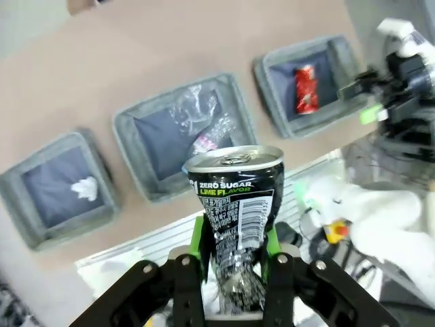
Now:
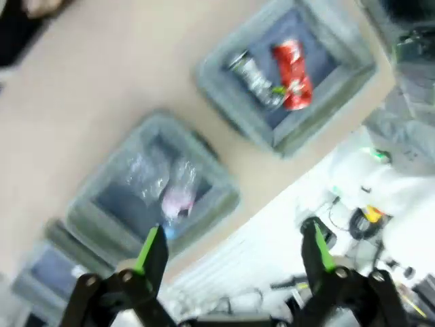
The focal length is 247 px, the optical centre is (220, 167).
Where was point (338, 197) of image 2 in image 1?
[308, 210]
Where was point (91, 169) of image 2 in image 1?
[147, 93]
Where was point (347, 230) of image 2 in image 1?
[306, 248]
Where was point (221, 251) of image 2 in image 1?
hidden
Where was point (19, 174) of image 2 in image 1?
[77, 70]
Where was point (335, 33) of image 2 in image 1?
[346, 74]
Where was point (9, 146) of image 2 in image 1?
[82, 45]
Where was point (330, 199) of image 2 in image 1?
[301, 211]
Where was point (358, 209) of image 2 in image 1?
[322, 229]
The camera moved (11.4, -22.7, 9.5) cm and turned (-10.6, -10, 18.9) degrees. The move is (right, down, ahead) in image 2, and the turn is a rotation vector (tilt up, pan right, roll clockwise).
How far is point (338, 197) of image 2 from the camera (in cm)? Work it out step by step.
Match in image 1: (308, 210)
Lens distortion: too large to triangulate
Depth ~ 70.3 cm
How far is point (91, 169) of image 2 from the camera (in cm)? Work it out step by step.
Match in image 1: (147, 93)
Lens distortion: too large to triangulate
Depth ~ 44.4 cm
